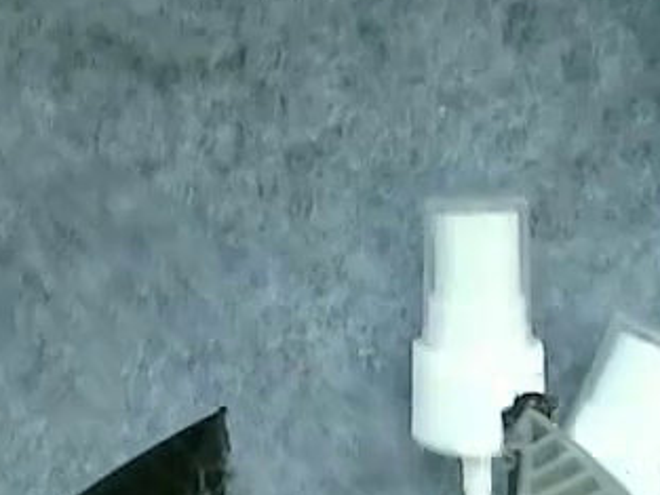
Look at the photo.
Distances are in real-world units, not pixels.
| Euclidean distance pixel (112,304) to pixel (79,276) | 0.9 cm |
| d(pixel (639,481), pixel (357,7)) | 9.5 cm |
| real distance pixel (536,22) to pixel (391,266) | 4.9 cm |
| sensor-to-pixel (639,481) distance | 16.1 cm |
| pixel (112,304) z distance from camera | 18.6 cm |
